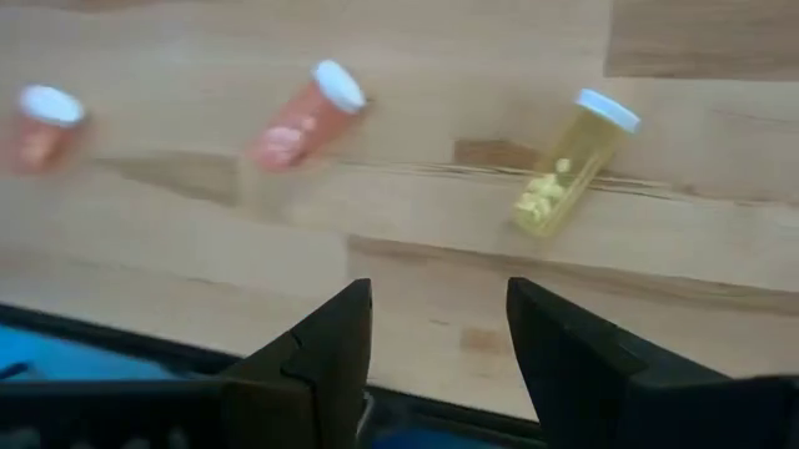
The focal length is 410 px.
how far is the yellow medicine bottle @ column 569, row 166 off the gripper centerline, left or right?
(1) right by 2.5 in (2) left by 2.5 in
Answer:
(1)
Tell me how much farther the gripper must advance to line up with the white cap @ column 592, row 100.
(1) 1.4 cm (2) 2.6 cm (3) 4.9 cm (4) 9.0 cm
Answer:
(4)
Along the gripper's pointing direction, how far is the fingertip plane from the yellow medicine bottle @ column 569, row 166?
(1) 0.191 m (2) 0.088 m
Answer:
(2)
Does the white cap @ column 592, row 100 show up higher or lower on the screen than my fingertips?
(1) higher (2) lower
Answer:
(1)
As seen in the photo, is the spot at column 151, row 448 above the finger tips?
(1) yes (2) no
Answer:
(2)
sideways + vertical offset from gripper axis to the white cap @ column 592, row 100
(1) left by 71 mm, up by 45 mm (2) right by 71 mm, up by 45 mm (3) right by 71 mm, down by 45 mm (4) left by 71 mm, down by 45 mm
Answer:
(2)
